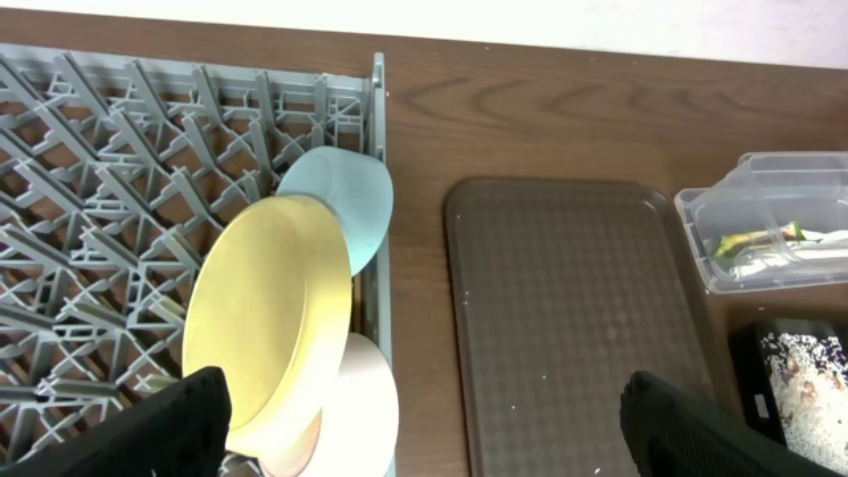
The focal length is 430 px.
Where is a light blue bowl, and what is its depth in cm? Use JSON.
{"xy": [339, 176], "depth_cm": 33.3}
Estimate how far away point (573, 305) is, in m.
0.467
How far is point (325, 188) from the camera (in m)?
0.327
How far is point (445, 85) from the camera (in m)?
0.548
